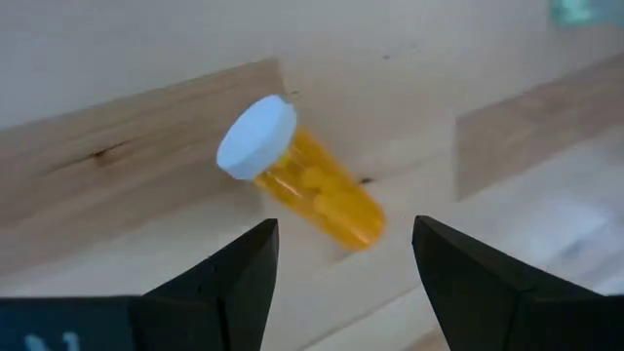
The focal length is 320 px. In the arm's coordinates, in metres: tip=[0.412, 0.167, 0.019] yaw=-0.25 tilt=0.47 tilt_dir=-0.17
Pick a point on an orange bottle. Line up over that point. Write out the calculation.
Orange bottle: at (304, 188)
Spot straight below the gripper: (344, 230)
Gap right in the image ≈ -0.015 m
Gap up in the image ≈ 0.017 m
Image right, in the arm's axes = (cos(yaw), sin(yaw)) = (cos(-0.25), sin(-0.25)) = (0.969, -0.247)
Image up, in the arm's axes = (-sin(yaw), cos(yaw)) = (0.247, 0.969)
Move = gap right · image right + gap up · image up = -0.015 · (0.969, -0.247) + 0.017 · (0.247, 0.969) = (-0.010, 0.020) m
Goal = tip + move = (0.412, 0.167) + (-0.010, 0.020) = (0.402, 0.187) m
Distance to move = √((-0.010)² + 0.020²) = 0.022 m
Lined up to begin with (within 0.02 m)? 0.022 ≥ 0.02, so no
